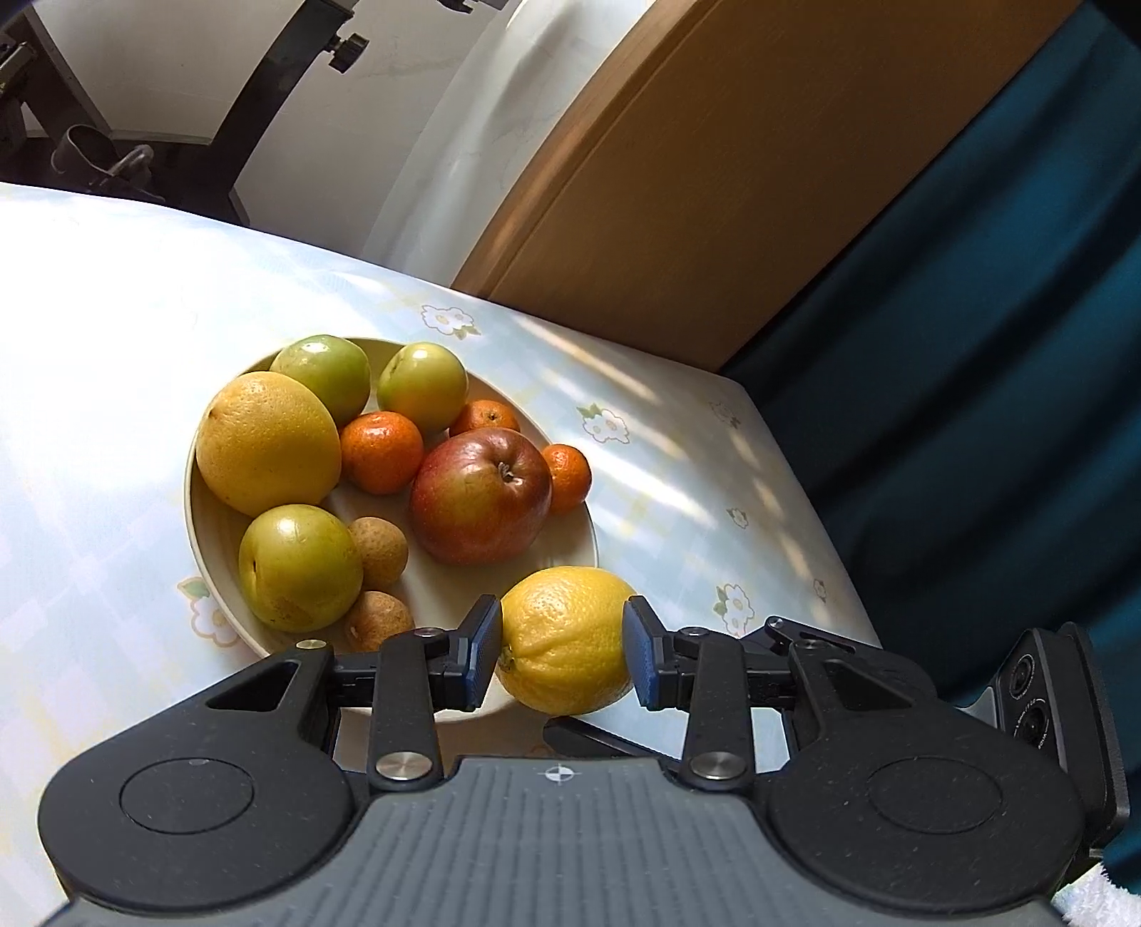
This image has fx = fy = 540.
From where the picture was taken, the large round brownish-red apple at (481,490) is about 21 cm away.
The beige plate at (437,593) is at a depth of 23 cm.
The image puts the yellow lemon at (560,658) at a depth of 15 cm.
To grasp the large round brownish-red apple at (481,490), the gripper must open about 6 cm.
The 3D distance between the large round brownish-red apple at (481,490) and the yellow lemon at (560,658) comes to 8 cm.
